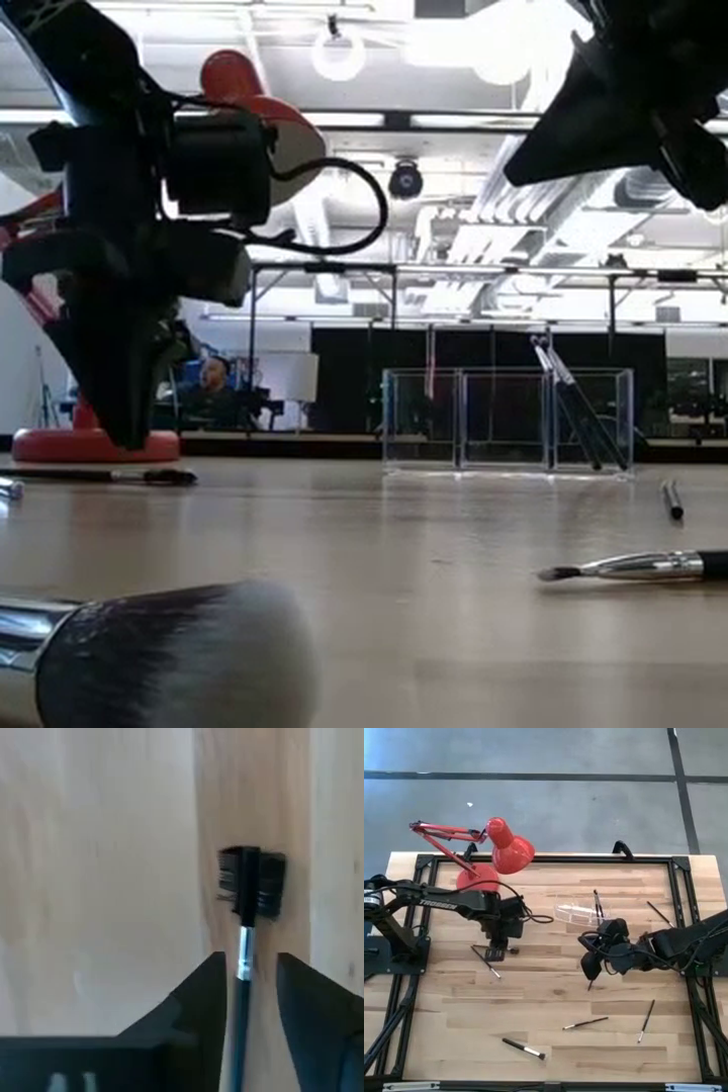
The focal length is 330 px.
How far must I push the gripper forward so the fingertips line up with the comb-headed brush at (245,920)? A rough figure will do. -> That'd be 2 centimeters.
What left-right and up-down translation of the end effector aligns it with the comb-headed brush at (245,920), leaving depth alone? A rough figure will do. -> 0 centimeters to the left and 1 centimeter up should do it.
